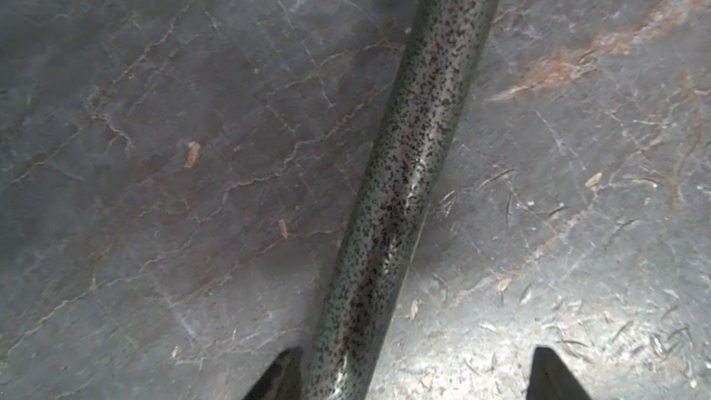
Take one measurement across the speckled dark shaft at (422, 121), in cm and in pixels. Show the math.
True size ≈ 2.2 cm
Edge pixels: (386, 110), (453, 132)
Size in pixels = √((453 - 386)² + (132 - 110)²) = 71 px
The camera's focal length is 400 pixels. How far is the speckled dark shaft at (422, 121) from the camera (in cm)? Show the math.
Depth = focal length · true size / size in pixels = 400 · 2.2 / 71 = 12.4 cm
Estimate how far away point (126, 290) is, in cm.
14.1
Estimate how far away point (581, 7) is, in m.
0.140
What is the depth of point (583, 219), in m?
0.144
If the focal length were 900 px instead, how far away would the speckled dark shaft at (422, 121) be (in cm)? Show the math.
Depth = focal length · true size / size in pixels = 900 · 2.2 / 71 = 27.9 cm
